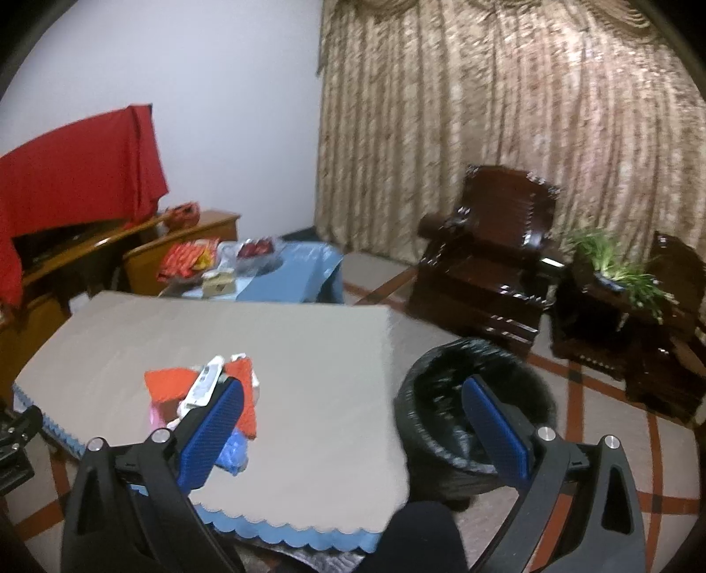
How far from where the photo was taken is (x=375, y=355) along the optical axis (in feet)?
2.04

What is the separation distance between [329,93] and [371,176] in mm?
1065

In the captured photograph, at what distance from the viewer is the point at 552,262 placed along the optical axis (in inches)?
40.72

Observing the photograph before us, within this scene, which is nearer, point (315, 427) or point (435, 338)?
point (315, 427)

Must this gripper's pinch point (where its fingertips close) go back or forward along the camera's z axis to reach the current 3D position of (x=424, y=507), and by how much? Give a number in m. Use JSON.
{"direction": "forward", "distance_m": 0.180}

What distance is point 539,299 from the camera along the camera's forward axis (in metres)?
1.16

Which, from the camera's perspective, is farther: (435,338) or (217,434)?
(435,338)

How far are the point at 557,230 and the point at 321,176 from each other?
2.28 metres

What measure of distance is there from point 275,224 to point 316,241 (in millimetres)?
565

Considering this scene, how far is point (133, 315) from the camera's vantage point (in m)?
0.71

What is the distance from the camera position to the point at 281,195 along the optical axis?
2.39 meters

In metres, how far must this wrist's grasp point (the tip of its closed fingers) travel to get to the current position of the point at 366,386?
0.43

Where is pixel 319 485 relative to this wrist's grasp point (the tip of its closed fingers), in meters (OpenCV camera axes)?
(-0.054, 0.249, 0.217)

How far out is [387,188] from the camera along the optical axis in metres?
2.29

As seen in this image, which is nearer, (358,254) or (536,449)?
(536,449)

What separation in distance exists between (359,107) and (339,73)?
501mm

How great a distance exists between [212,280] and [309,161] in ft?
7.10

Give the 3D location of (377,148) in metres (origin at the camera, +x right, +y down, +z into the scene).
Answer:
(0.220, -1.375, 2.167)

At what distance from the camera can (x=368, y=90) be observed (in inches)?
76.75

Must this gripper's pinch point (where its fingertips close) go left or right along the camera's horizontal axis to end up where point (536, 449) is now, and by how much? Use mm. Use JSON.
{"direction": "right", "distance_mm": 59}

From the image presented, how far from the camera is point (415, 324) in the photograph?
1.60m

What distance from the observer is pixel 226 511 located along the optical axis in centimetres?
28.3

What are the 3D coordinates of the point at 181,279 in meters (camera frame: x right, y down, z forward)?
(-0.593, -0.073, 0.800)

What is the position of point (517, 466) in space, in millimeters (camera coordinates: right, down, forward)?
(53, 54, 64)

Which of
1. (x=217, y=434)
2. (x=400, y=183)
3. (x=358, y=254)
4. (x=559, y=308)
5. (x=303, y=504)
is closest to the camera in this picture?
(x=217, y=434)

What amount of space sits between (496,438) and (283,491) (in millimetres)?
381

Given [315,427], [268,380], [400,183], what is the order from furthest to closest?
1. [400,183]
2. [268,380]
3. [315,427]
